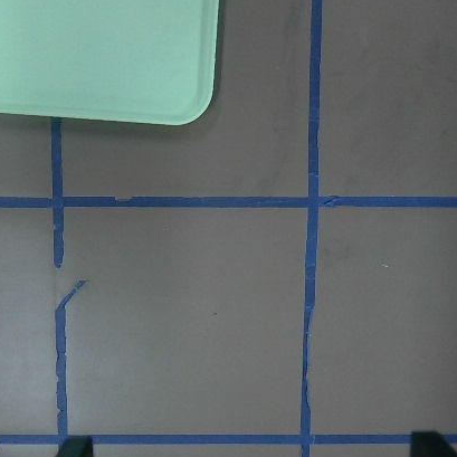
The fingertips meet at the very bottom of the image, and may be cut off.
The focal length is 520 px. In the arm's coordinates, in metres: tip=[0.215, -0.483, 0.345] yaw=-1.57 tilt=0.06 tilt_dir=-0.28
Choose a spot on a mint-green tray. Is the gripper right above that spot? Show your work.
Mint-green tray: at (82, 54)
Where the gripper would land: (220, 304)
Offset right in the picture ≈ -0.119 m
Offset up in the picture ≈ 0.233 m
Picture right, in the arm's axes = (cos(yaw), sin(yaw)) = (cos(-1.57), sin(-1.57)) = (0.001, -1.000)
Picture up, in the arm's axes = (-sin(yaw), cos(yaw)) = (1.000, 0.001)
Move = offset right * picture right + offset up * picture up = -0.119 * (0.001, -1.000) + 0.233 * (1.000, 0.001) = (0.233, 0.119) m
New position = tip + move = (0.215, -0.483) + (0.233, 0.119) = (0.448, -0.364) m
Length of the move = sqrt(0.233^2 + 0.119^2) = 0.262 m
Lined up (within 0.02 m)? 0.262 >= 0.02, so no
